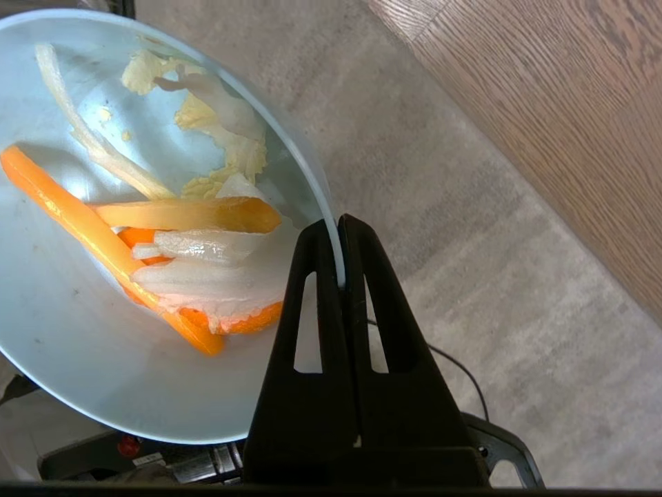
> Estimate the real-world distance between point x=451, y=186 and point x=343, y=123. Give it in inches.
They're about 8.0in apart.
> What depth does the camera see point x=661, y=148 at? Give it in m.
0.749m.
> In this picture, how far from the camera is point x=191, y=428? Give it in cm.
13.5cm, roughly.
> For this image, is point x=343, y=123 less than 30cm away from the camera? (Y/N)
N
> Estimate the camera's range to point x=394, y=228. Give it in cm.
Roughly 75.1cm from the viewpoint.
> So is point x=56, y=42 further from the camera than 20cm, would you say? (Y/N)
N
